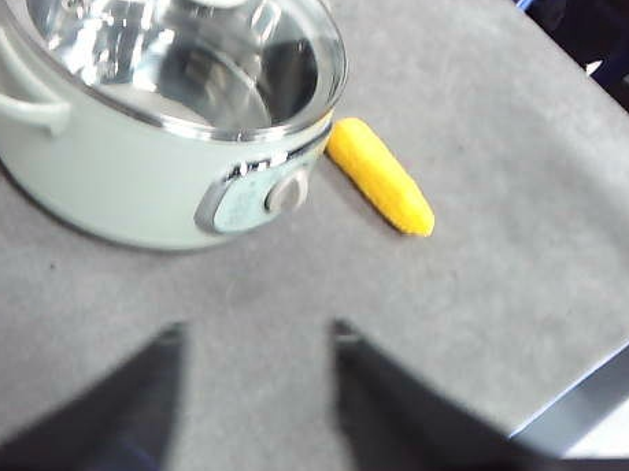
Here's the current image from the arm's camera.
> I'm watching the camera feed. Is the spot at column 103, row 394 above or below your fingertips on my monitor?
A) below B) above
A
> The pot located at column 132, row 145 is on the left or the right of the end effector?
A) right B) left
B
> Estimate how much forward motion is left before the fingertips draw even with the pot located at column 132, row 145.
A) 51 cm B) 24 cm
B
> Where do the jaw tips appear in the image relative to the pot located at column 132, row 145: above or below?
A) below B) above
A
